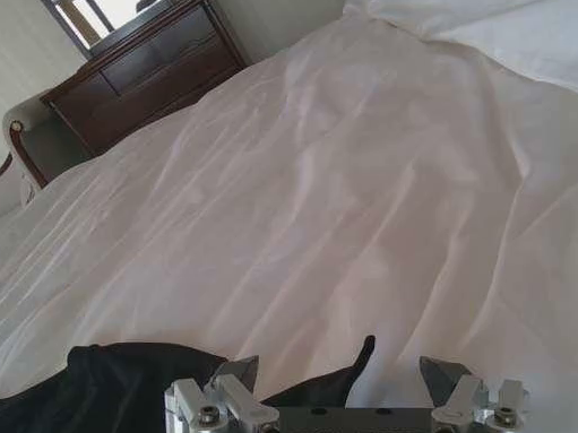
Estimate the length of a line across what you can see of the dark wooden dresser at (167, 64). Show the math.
True size: about 113.2 cm
Edge pixels: (71, 128), (224, 27)
Size in the image = sqrt((224 - 71)^2 + (128 - 27)^2) = 183 px
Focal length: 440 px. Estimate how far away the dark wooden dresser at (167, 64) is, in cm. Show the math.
Distance = focal length * true size / size in the image = 440 * 113.2 / 183 = 272.2 cm
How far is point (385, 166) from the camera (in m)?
0.411
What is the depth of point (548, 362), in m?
0.195
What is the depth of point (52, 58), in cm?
292.1
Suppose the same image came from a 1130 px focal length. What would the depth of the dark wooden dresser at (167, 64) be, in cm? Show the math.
Distance = focal length * true size / size in the image = 1130 * 113.2 / 183 = 699.0 cm
